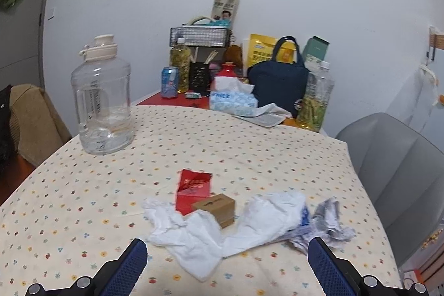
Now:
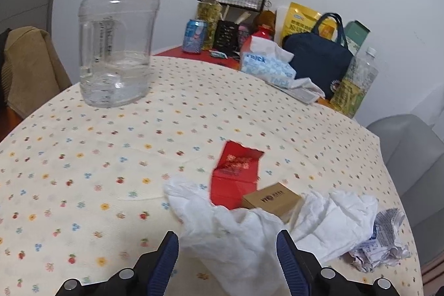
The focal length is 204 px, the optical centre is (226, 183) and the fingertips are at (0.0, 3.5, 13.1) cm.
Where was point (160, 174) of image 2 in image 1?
[142, 198]
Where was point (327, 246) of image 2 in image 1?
[259, 233]
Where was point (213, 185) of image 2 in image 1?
[177, 201]
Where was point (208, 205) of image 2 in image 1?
[167, 211]
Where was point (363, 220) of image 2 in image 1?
[290, 211]
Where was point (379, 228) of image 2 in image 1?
[320, 218]
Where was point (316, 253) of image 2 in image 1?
[251, 239]
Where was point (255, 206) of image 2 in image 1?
[197, 208]
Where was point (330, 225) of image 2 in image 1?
[260, 217]
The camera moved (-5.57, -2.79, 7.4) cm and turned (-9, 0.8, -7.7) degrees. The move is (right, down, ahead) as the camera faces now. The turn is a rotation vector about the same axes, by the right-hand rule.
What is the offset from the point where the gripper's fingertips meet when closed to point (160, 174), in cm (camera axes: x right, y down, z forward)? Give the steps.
Same point in image 1: (142, 198)
Lens distortion: too large to triangulate
Depth by eye ≈ 19.3 cm
Right of the camera ≈ -6.4 cm
Down from the camera ≈ -0.9 cm
From the fingertips = (right, down, depth) - fingertips = (-6.4, -0.9, 19.3) - (0.0, 3.5, 13.1) = (-6.4, -4.4, 6.2) cm
Between the fingers? no
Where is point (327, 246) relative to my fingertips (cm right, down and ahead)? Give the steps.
Same point in image 1: (259, 233)
Lens distortion: too large to triangulate
Depth by eye ≈ 14.3 cm
Right of the camera ≈ 8.1 cm
Down from the camera ≈ 5.1 cm
From the fingertips = (right, down, depth) - fingertips = (8.1, 5.1, 14.3) - (0.0, 3.5, 13.1) = (8.1, 1.6, 1.2) cm
Between the fingers? no
